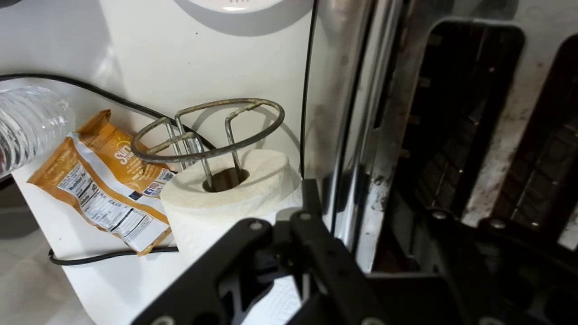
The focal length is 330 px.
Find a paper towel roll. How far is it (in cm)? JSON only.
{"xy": [203, 212], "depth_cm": 26.4}
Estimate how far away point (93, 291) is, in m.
0.455
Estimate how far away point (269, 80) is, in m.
0.315
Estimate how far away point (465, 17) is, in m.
0.121
